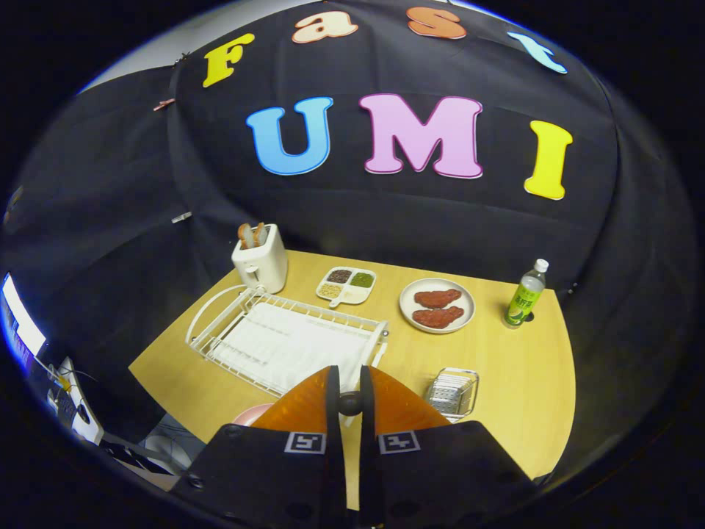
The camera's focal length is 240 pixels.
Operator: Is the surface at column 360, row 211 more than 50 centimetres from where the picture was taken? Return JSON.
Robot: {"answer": true}
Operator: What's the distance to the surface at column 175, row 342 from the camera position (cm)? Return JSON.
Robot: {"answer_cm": 52.2}
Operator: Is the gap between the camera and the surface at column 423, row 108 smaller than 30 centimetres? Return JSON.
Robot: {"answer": false}
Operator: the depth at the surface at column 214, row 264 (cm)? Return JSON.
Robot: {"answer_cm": 101.5}
